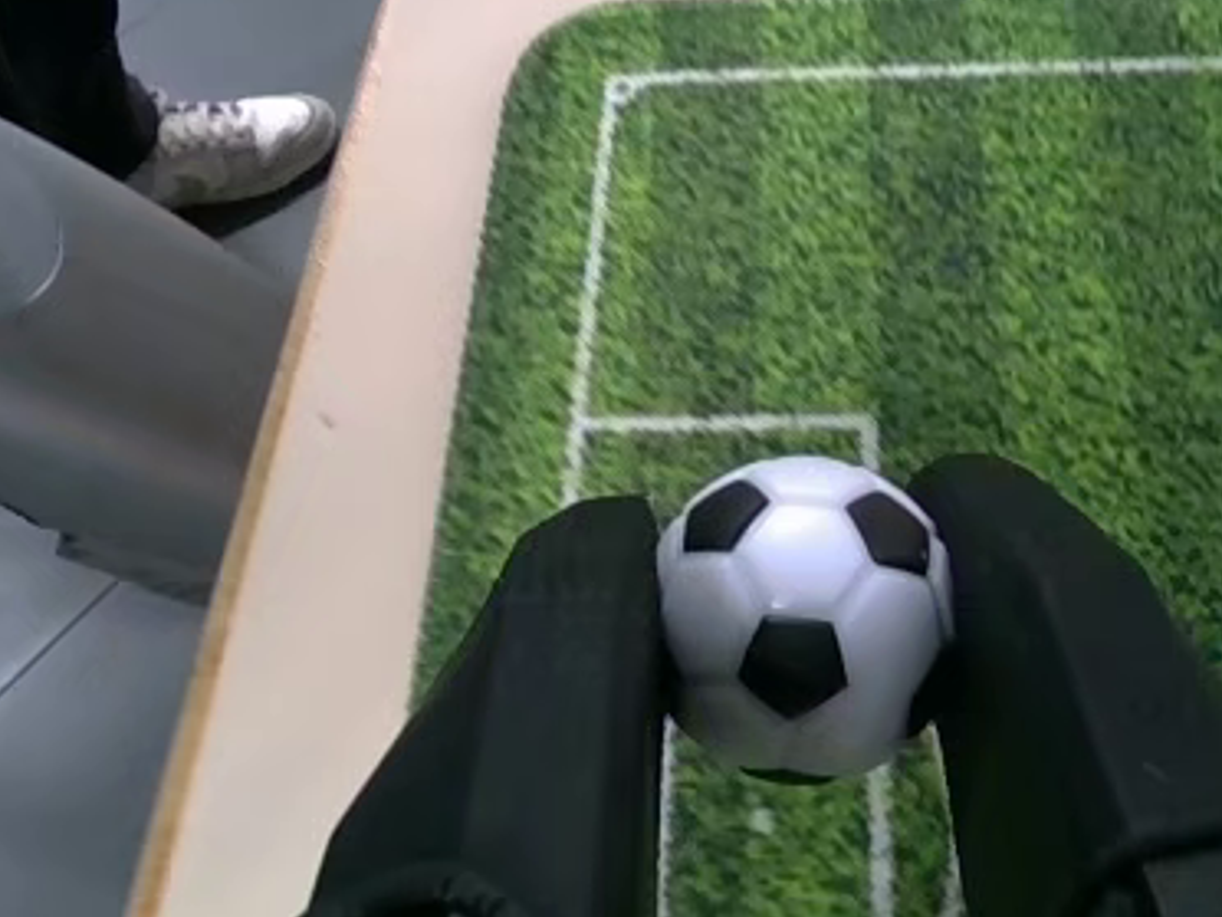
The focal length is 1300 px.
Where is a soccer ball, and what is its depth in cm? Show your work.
Position in the image: (803, 570)
Edge pixels: (796, 457), (817, 778)
Apparent size = sqrt((817 - 796)^2 + (778 - 457)^2) = 322 px
Physical size ≈ 2.2 cm
Depth = focal length * physical size / apparent size = 1300 * 2.2 / 322 = 8.9 cm
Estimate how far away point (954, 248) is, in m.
0.148
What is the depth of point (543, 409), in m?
0.139
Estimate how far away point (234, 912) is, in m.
0.116
